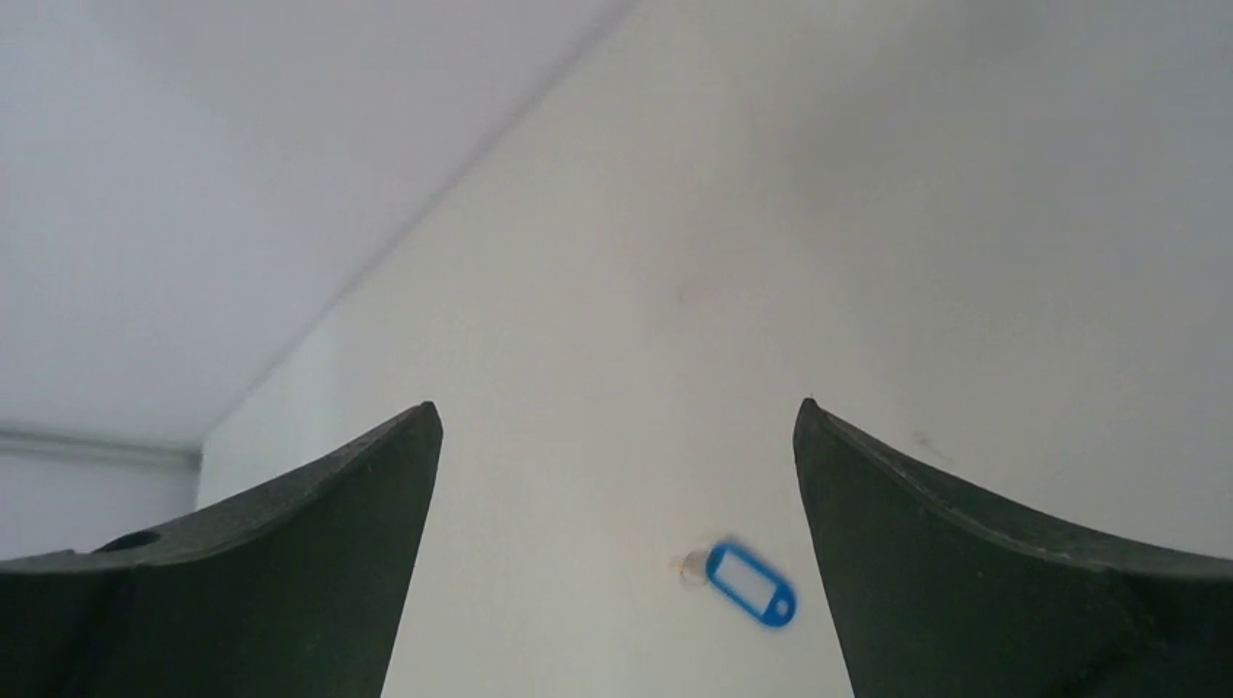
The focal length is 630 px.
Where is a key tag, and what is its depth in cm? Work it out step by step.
Position in the image: (726, 566)
Opposite edges: (692, 551), (796, 607)
Size in pixels = √((796 − 692)² + (607 − 551)²) = 118 px
Actual size ≈ 5.8 cm
Depth = focal length × actual size ÷ size in pixels = 630 × 5.8 ÷ 118 = 31.0 cm
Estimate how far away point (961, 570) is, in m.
0.078
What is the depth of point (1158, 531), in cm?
20.5
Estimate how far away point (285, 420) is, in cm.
71.0
